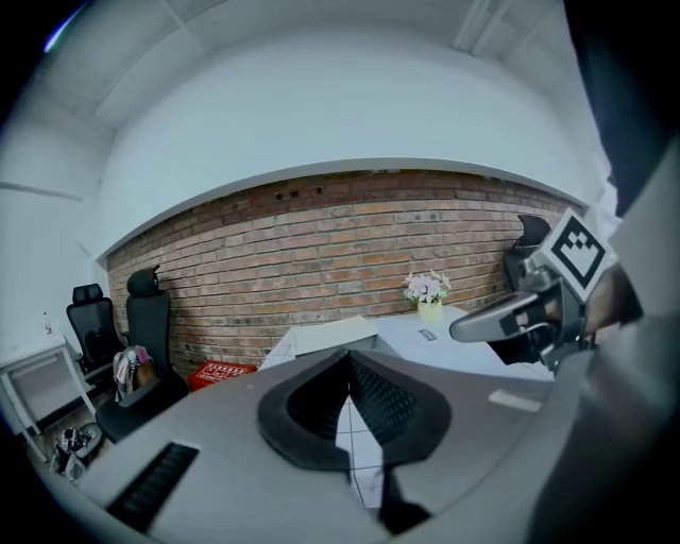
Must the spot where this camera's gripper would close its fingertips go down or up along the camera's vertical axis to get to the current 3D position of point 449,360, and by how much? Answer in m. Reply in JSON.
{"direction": "down", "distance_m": 0.183}

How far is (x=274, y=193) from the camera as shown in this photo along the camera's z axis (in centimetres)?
70.1

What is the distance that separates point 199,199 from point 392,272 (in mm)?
1029

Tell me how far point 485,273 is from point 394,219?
604 mm

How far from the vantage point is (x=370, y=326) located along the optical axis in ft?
1.538

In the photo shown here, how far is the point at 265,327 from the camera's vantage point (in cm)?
74.6

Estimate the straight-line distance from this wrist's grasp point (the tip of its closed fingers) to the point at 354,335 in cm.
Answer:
36.0

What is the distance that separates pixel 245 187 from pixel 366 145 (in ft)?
1.870

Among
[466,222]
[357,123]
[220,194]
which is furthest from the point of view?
[466,222]

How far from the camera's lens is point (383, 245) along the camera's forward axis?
28.17 inches

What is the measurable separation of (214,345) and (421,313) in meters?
1.140

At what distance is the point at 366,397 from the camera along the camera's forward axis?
3.36 inches

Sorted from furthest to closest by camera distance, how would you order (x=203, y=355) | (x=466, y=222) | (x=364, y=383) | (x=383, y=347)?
(x=203, y=355)
(x=466, y=222)
(x=383, y=347)
(x=364, y=383)

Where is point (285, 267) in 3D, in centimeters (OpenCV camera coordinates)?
(-26.7, -2.0, 72.5)

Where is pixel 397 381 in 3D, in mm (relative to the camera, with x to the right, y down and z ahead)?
(26, 51, 64)

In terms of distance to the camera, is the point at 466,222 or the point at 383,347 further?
the point at 466,222

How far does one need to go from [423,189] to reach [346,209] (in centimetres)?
39.9

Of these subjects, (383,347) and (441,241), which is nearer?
(383,347)

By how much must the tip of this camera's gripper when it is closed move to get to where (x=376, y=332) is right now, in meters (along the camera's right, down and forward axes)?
(0.092, 0.123, 0.335)

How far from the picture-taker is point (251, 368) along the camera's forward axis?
0.726 meters

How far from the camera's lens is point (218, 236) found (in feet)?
2.353

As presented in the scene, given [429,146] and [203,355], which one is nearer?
[429,146]

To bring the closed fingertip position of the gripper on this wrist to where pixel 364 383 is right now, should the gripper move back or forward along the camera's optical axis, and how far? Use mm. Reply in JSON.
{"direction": "back", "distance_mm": 22}

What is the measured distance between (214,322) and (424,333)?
1.052m

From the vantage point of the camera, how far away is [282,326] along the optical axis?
74.4 cm

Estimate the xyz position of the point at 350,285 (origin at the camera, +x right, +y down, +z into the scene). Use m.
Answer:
(0.035, 0.063, 0.728)

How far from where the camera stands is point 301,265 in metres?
0.724
